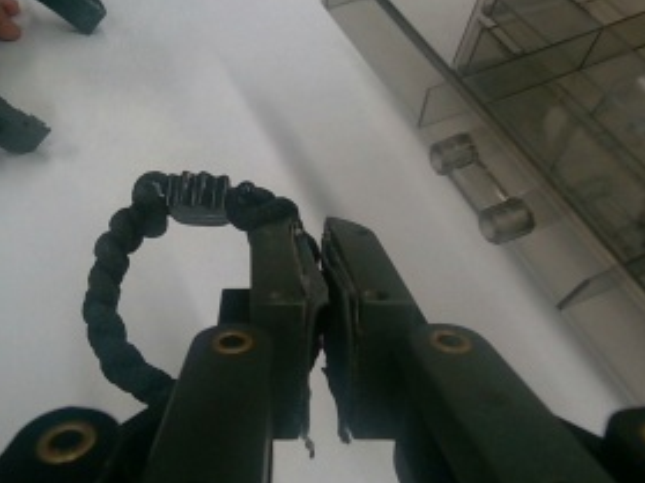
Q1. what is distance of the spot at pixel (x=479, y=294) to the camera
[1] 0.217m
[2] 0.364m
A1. 1

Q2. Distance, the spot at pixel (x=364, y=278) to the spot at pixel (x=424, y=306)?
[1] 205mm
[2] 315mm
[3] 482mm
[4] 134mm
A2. 4

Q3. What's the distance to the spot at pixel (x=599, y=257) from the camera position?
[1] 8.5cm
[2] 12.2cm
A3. 2

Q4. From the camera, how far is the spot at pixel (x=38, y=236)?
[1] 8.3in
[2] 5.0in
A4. 1

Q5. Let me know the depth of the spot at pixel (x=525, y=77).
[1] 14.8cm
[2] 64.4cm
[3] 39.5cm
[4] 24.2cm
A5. 4

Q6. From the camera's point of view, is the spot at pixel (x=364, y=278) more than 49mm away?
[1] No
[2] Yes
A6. 2

